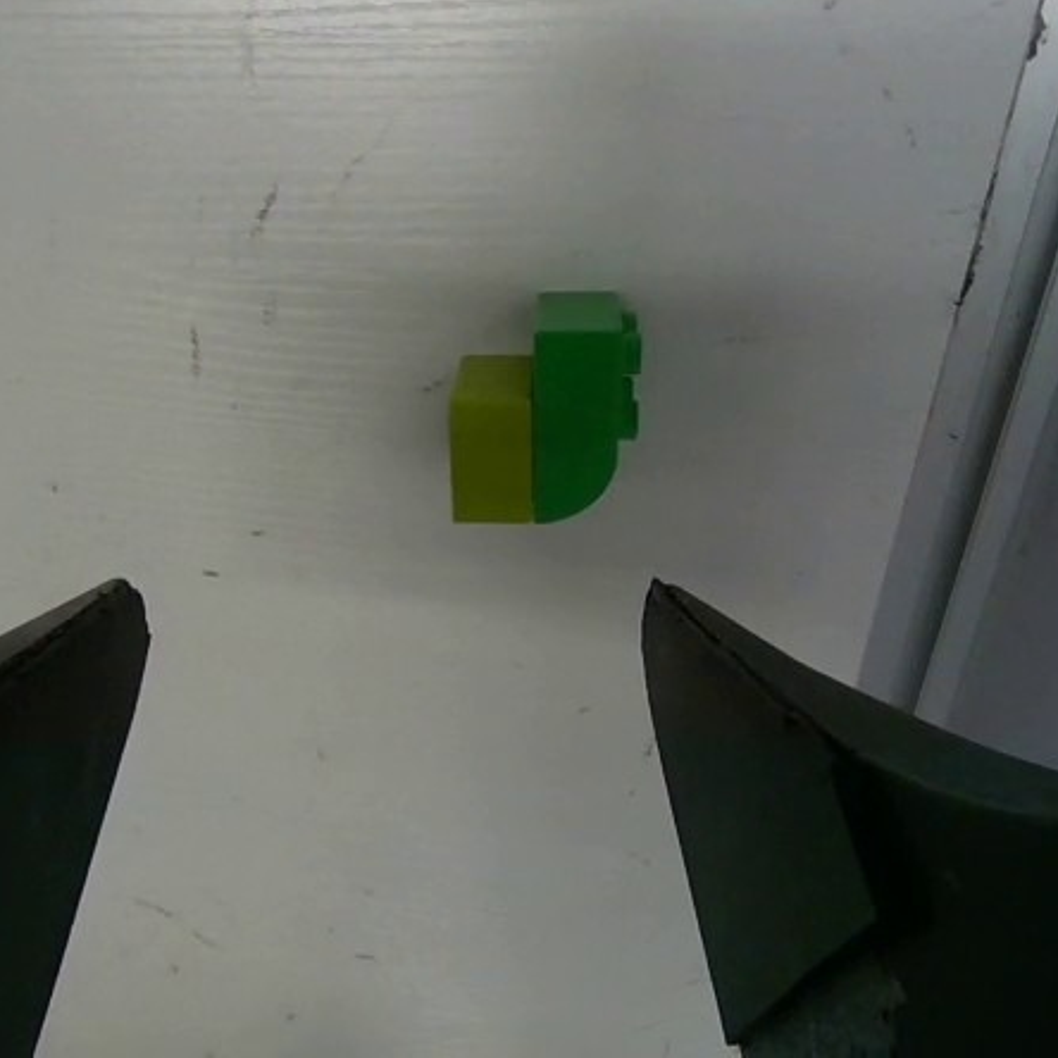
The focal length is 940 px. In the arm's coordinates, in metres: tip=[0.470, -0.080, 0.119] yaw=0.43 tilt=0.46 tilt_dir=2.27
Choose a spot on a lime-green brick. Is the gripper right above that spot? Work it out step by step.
Lime-green brick: at (492, 389)
Going straight down, the gripper lands at: (448, 436)
Gap right in the image ≈ 0.009 m
Gap up in the image ≈ 0.009 m
Image right, in the arm's axes = (cos(yaw), sin(yaw)) = (cos(0.43), sin(0.43)) = (0.909, 0.417)
Image up, in the arm's axes = (-sin(yaw), cos(yaw)) = (-0.417, 0.909)
Move = gap right × image right + gap up × image up = 0.009 × (0.909, 0.417) + 0.009 × (-0.417, 0.909) = (0.004, 0.012) m
Target = tip + move = (0.470, -0.080) + (0.004, 0.012) = (0.474, -0.068) m
Distance to move = √(0.004² + 0.012²) = 0.013 m
Lined up (within 0.02 m)? 0.013 < 0.02, so yes
